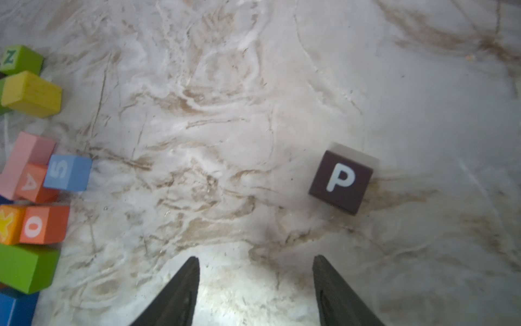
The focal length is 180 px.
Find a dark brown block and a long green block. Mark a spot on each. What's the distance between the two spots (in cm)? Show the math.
Dark brown block: pixel (339, 186), depth: about 11.3 cm
Long green block: pixel (40, 259), depth: about 15.5 cm
Gap in the image plane: about 24.3 cm
Depth gap = 15.5 - 11.3 = 4.2 cm
Distance = sqrt(gap in the image plane^2 + depth gap^2) = sqrt(24.3^2 + 4.2^2) = 24.7 cm
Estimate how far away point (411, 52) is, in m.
0.133
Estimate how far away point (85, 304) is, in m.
0.153
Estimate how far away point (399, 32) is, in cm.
13.7
